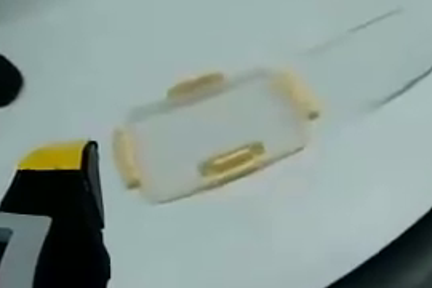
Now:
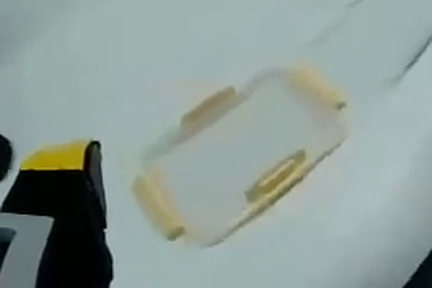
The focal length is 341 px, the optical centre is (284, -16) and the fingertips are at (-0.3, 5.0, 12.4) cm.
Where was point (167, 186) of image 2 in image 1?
[139, 145]
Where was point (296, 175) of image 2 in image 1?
[253, 164]
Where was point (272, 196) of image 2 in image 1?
[226, 176]
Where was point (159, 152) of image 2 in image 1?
[143, 115]
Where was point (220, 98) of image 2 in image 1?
[206, 80]
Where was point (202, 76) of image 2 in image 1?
[200, 59]
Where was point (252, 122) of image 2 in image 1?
[228, 110]
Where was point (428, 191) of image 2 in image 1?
[377, 212]
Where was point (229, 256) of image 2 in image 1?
[171, 217]
